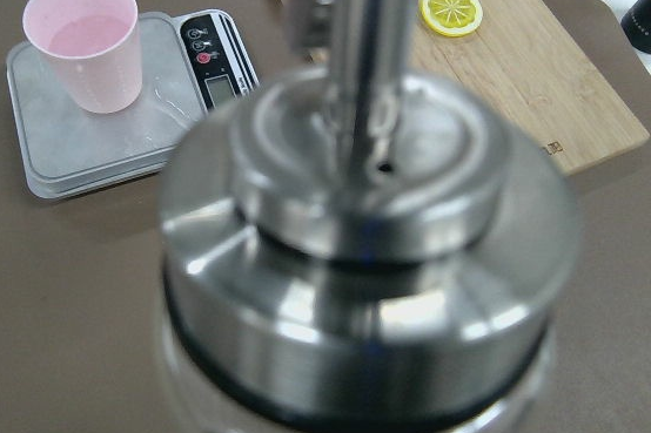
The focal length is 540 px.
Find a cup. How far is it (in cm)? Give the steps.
Location: (80, 18)
Edges: (53, 69), (136, 8)
Size in pixels = sqrt((136 - 53)^2 + (69 - 8)^2) = 103 px
True size: about 7.1 cm
Distance = focal length * true size / size in pixels = 540 * 7.1 / 103 = 37.2 cm
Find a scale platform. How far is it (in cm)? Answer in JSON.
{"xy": [78, 150], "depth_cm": 42.4}
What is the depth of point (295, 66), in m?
0.51
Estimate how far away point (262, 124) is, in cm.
17.0
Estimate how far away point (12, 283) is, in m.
0.42
